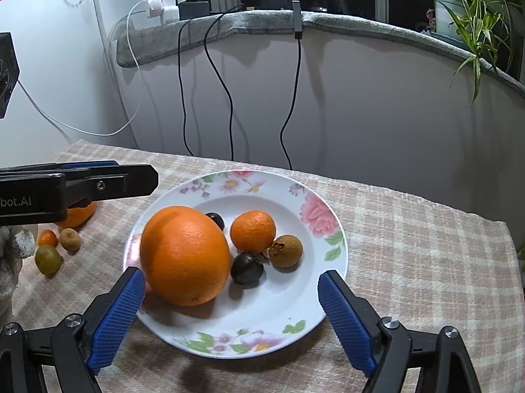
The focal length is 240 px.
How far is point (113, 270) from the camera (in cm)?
21.4
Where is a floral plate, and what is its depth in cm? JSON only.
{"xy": [248, 320], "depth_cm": 15.5}
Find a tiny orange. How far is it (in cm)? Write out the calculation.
Pixel: (253, 229)
Endpoints: (230, 231), (275, 231)
Size in the image = 275 - 230 = 45 px
Real size: about 3.7 cm
Distance from the camera = focal length * real size / size in the image = 240 * 3.7 / 45 = 19.7 cm
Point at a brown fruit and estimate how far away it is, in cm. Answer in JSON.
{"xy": [70, 240], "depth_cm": 22.5}
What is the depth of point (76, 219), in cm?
24.8
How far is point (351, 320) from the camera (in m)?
0.08
